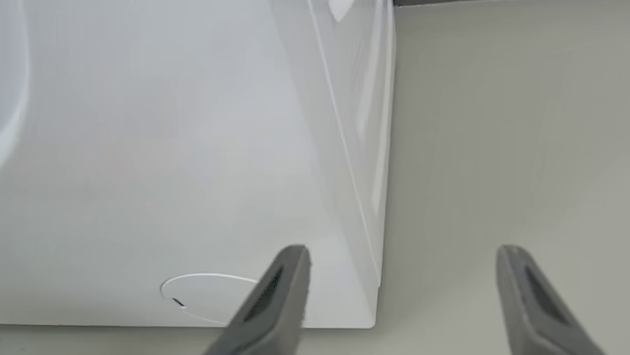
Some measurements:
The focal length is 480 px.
(1) The white washing machine near <100, 133> closer than 61cm to the lens? Answer yes or no.
Solution: Yes
(2) How much larger is the depth of the surface at <579, 135> than that of the surface at <137, 154>? Tell me briefly.
Solution: 27.6cm farther.
(3) When you look at this picture and think about how far things are from the camera, which would you say is nearer, the surface at <101, 44> or the surface at <575, 289>? Answer in a sentence.
Solution: The surface at <101, 44> is closer.
(4) the surface at <325, 239> further from lens than the surface at <322, 136>
Answer yes or no.
Solution: Yes
